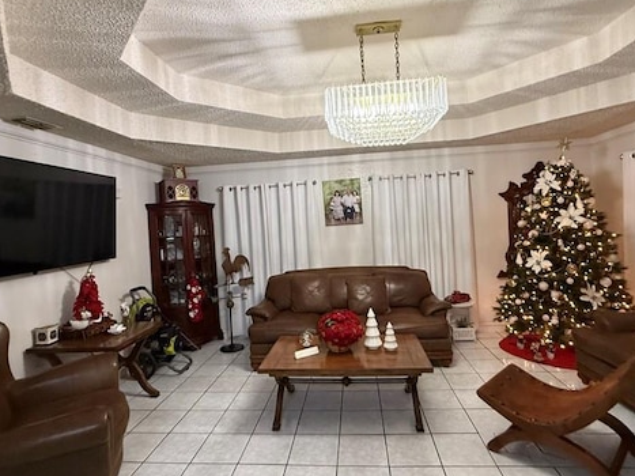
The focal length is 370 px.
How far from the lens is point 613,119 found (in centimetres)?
349

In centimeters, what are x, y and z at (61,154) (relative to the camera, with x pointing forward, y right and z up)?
(329, -222, 73)

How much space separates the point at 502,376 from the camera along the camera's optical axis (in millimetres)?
2445

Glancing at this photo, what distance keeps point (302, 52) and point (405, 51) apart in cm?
78

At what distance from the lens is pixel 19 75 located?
85.9 inches

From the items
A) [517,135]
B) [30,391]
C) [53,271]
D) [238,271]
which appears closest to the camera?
[30,391]

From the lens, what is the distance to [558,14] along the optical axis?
7.45 feet

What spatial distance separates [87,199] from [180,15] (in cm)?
196

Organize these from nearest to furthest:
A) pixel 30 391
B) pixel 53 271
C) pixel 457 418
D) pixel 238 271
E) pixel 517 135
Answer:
pixel 30 391 → pixel 457 418 → pixel 53 271 → pixel 517 135 → pixel 238 271

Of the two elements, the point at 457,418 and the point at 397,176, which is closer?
the point at 457,418

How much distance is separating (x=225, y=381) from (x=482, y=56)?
3.60 meters

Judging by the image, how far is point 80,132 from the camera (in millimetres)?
3077

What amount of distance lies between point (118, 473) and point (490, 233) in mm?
4394

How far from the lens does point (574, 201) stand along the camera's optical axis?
3.56 metres

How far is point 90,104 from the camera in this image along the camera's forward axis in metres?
2.79

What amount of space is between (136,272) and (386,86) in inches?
134

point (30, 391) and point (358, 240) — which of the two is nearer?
point (30, 391)

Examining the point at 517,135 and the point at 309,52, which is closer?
the point at 309,52

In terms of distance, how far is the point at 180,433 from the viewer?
8.90 feet

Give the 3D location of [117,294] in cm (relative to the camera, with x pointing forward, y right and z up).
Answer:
(394, -207, -58)

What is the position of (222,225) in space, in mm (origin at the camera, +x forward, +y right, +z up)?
(5031, -1268, 182)

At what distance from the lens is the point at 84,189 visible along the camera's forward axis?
329 cm

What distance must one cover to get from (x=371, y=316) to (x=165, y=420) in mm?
1774
